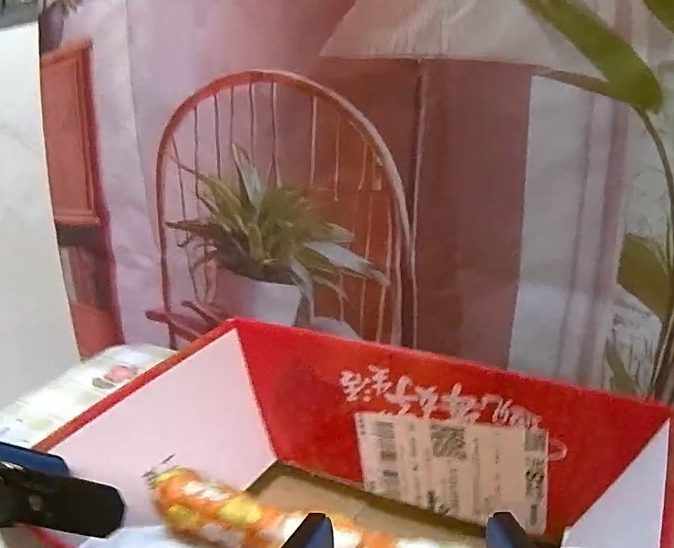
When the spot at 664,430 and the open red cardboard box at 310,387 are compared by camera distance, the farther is the open red cardboard box at 310,387.
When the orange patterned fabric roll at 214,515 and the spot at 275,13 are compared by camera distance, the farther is the spot at 275,13.
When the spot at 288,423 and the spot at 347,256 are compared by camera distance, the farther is the spot at 347,256.
